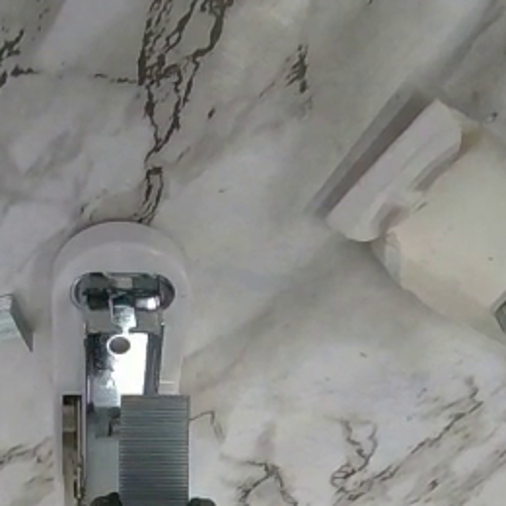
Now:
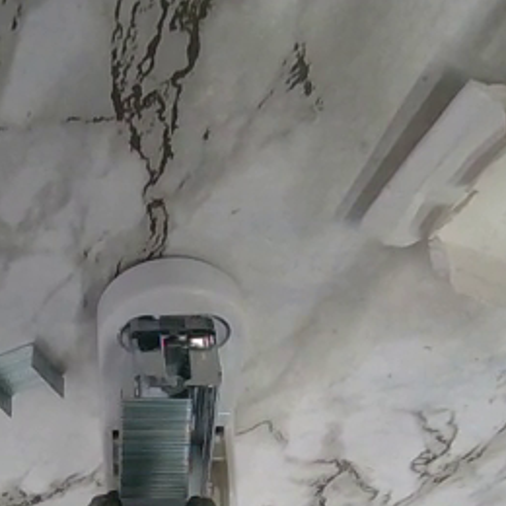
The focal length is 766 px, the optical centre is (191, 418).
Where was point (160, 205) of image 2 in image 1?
[158, 173]
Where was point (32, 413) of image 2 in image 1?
out of view
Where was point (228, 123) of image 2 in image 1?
[232, 106]
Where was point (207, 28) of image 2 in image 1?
[231, 15]
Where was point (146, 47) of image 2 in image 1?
[177, 22]
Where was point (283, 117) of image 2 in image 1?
[278, 109]
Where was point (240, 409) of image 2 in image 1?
[189, 395]
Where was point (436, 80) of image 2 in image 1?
[406, 100]
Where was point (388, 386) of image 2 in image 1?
[323, 389]
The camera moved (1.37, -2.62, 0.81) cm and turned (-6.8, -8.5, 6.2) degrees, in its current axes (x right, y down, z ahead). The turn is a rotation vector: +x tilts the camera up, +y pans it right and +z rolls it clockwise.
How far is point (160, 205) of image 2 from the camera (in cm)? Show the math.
Same point in image 1: (158, 173)
Lens distortion: small
With the camera's turn undone = (158, 173) rotated by (6.8, 8.5, -6.2) degrees = (240, 67)
Shift in y = 67 - 205 = -138 px
Pixels from centre = 67 - 418 = -351 px
Depth = (focal length * move down - pixels from centre * move ahead) / shift = (766 * (-2.62) - (-351) * 0.81) / (-138) = (-2006.92 - (-284.31)) / (-138) = -1722.61 / (-138) = 12.5 cm
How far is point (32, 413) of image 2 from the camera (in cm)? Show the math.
Same point in image 1: out of view, so can't triangulate
Depth by eye: about 16.4 cm
